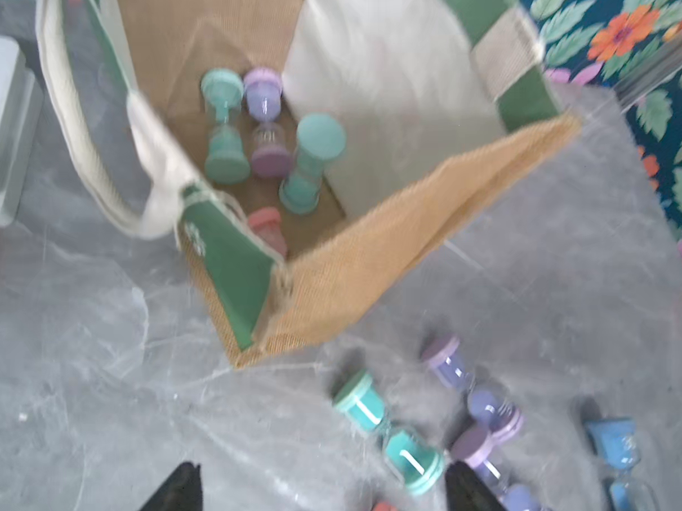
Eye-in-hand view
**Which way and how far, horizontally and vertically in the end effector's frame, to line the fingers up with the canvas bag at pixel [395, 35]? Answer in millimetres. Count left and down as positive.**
(-49, -105)

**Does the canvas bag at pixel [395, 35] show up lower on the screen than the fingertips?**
no

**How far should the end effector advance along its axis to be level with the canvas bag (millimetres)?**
271

